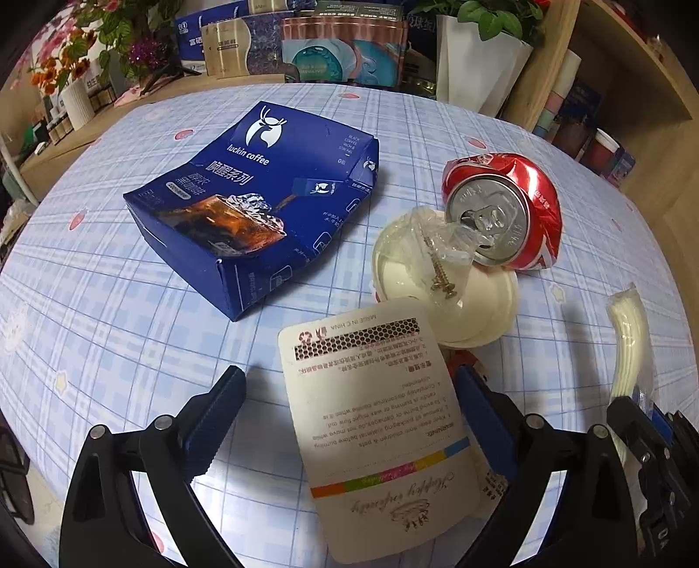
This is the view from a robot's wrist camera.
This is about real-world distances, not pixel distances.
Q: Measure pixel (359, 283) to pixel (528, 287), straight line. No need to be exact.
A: 0.12m.
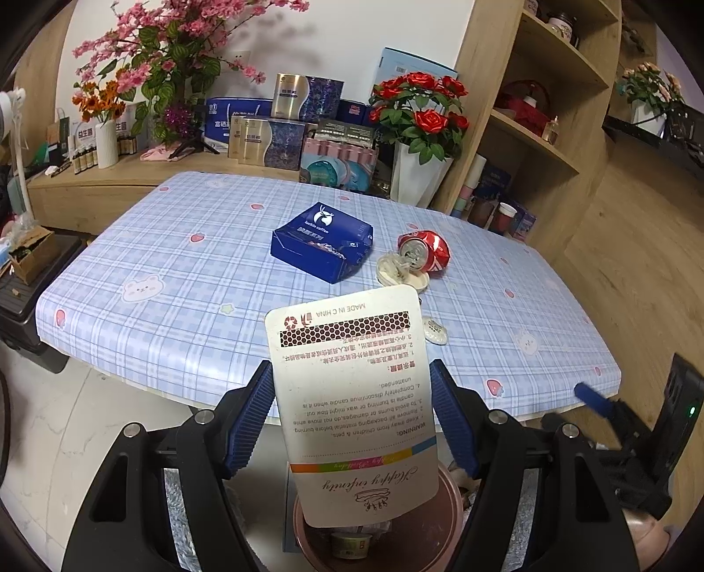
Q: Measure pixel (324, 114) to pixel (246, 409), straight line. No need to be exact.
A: 0.89m.
